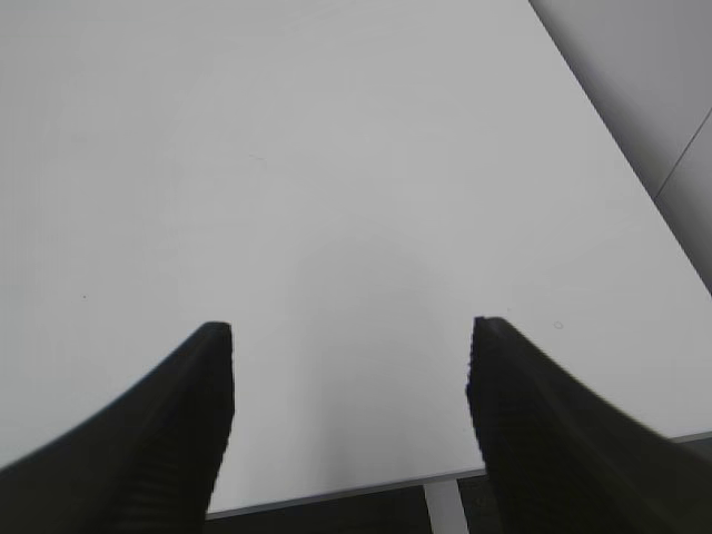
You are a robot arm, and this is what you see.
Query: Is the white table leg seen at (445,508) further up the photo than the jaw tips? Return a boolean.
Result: False
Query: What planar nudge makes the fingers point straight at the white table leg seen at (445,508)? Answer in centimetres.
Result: Right: 5.6cm, down: 20.1cm
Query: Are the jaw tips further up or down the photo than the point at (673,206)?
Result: Down
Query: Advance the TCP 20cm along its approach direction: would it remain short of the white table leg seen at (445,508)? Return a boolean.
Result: False
